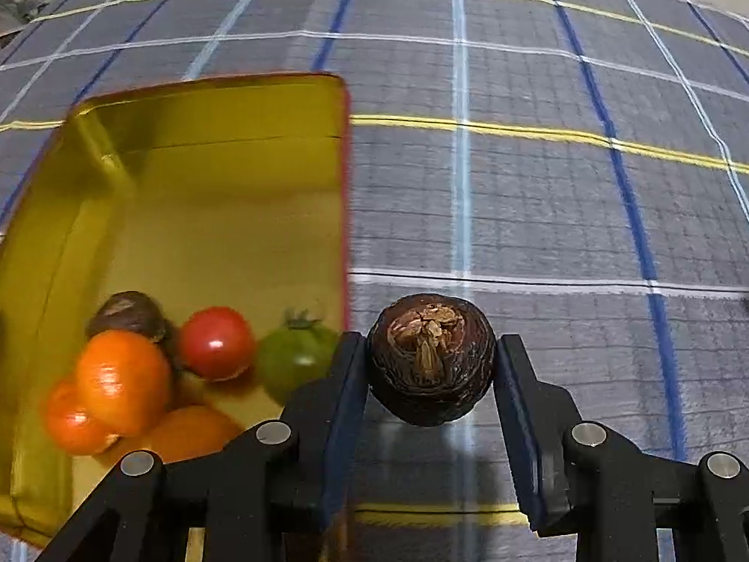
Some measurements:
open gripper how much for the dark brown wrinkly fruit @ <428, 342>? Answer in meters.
0.031 meters
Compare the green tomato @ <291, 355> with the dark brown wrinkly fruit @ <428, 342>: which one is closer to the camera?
The dark brown wrinkly fruit
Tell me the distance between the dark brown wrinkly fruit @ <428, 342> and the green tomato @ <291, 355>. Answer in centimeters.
7.6 centimeters
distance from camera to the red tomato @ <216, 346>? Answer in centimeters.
16.5 centimeters
